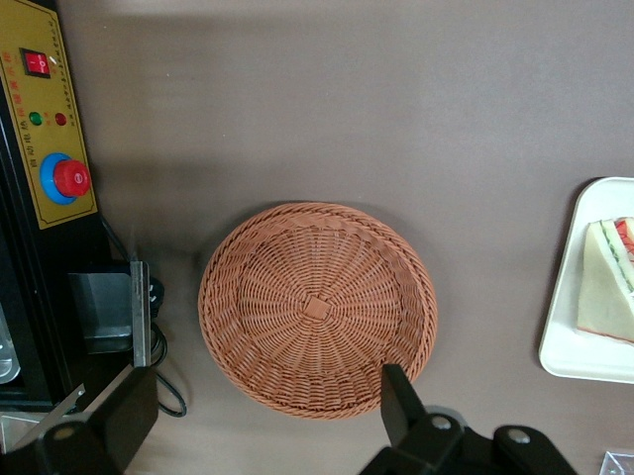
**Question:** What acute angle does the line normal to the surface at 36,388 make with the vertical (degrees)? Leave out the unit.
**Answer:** 6

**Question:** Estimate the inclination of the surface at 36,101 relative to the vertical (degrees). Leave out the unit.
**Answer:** 3

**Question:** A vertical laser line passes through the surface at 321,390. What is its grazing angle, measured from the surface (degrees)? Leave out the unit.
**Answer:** 40

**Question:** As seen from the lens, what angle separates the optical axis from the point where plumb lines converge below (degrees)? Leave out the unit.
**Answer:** 17

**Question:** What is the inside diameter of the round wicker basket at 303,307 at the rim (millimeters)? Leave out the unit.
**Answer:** 274

